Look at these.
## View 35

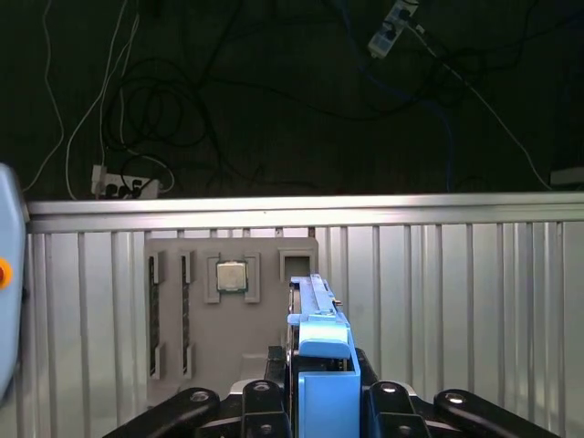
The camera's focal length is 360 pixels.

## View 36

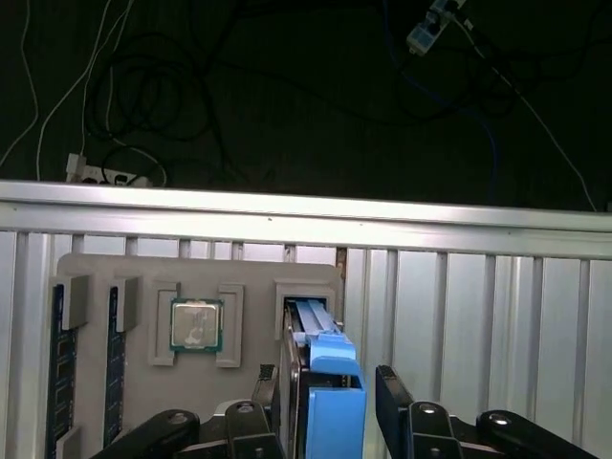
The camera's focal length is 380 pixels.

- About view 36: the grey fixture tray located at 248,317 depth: 27.9 centimeters.
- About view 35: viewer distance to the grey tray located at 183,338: 41.7 centimeters.
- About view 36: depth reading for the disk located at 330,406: 13.2 centimeters.
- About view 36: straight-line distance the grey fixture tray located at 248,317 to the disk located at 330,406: 15.6 centimeters.
